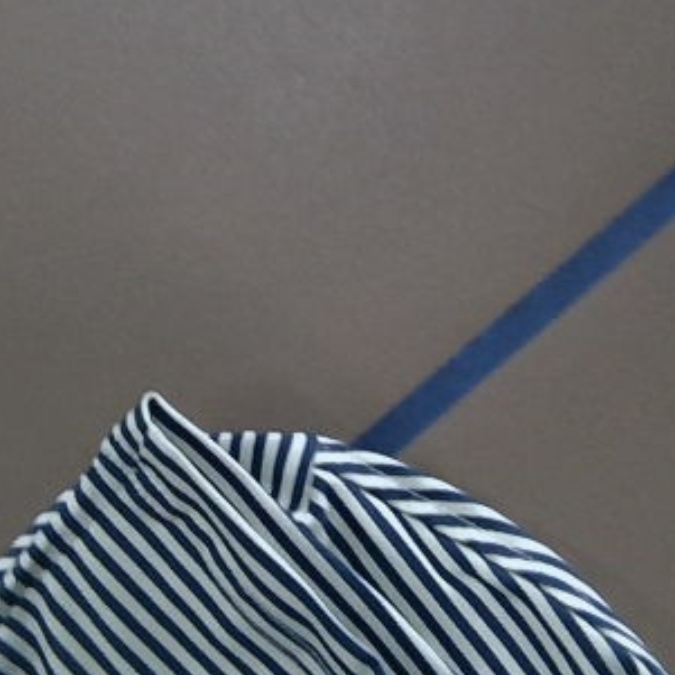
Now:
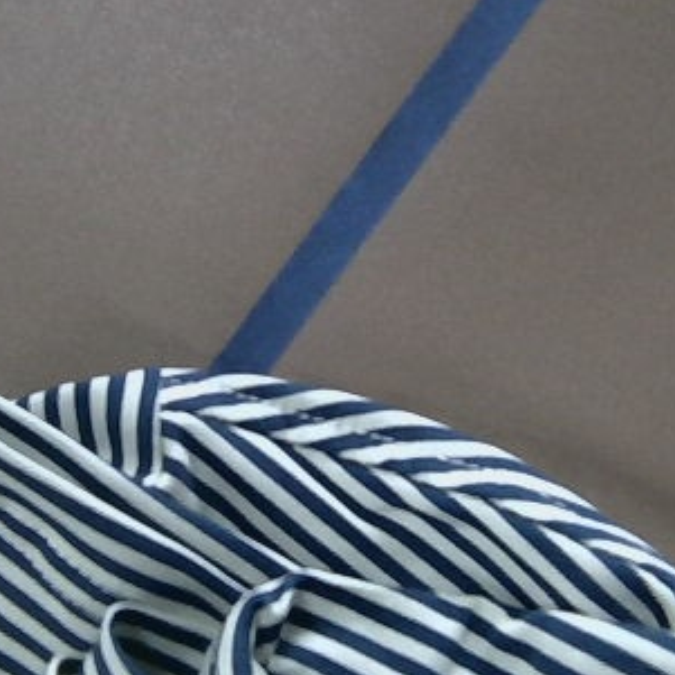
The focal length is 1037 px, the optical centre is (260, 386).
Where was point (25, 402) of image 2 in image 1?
[217, 437]
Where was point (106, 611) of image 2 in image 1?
[246, 606]
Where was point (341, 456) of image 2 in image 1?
[436, 529]
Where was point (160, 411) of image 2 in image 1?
[313, 468]
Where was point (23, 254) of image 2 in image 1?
[233, 328]
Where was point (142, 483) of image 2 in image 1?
[292, 516]
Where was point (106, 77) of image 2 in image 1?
[320, 212]
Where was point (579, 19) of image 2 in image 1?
out of view
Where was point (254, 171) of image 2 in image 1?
[416, 306]
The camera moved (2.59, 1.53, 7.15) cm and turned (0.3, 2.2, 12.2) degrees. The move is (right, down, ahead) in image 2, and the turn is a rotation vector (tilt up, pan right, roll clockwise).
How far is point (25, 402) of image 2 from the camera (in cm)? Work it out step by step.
Match in image 1: (217, 437)
Lens distortion: small
With the camera's turn undone = (217, 437) rotated by (-0.3, -2.2, -12.2) degrees = (190, 455)
Shift in x = 190 - 25 = 165 px
Pixels from centre = 190 - 260 = -70 px
Depth = (focal length * move right - pixels from centre * move ahead) / shift = (1037 * 2.59 - (-70) * 7.15) / 165 = (2685.83 - (-500.5)) / 165 = 3186.33 / 165 = 19.3 cm
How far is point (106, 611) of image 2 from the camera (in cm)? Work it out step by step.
Match in image 1: (246, 606)
Lens distortion: small
With the camera's turn undone = (246, 606) rotated by (-0.3, -2.2, -12.2) degrees = (254, 614)
Shift in x = 254 - 106 = 148 px
Pixels from centre = 254 - 260 = -6 px
Depth = (focal length * move right - pixels from centre * move ahead) / shift = (1037 * 2.59 - (-6) * 7.15) / 148 = (2685.83 - (-42.9)) / 148 = 2728.73 / 148 = 18.4 cm
